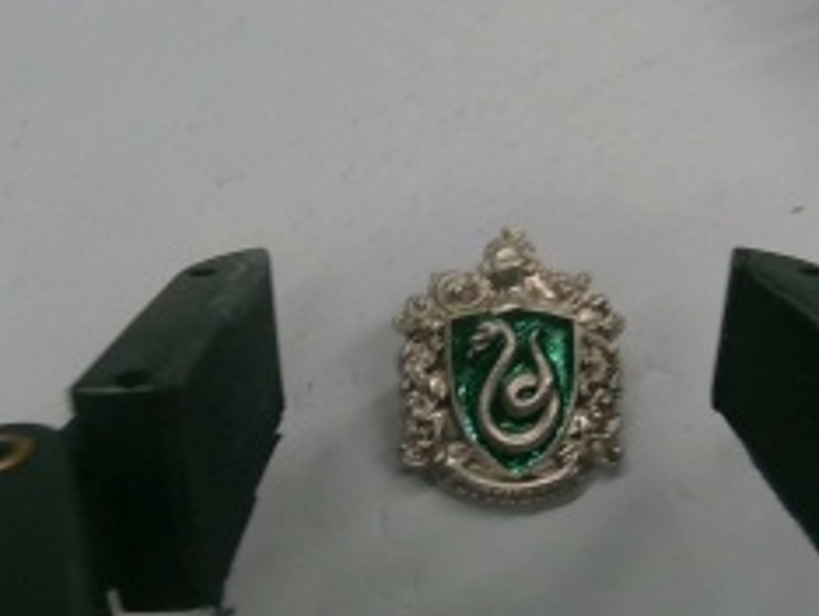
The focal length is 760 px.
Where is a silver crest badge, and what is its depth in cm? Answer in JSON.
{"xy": [509, 372], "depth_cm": 10.3}
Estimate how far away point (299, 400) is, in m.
0.116
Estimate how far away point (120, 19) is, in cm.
15.2
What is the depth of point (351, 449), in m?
0.113
